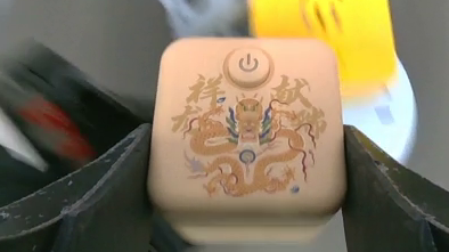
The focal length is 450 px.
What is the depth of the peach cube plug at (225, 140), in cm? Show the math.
True size ≈ 5.4 cm
Endpoints: (152, 140), (343, 140)
Apparent size = 343 − 152 = 191 px
Depth = focal length × true size / apparent size = 450 × 5.4 / 191 = 12.7 cm
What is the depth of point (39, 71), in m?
0.15
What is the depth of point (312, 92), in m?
0.13
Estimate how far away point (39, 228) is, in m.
0.07
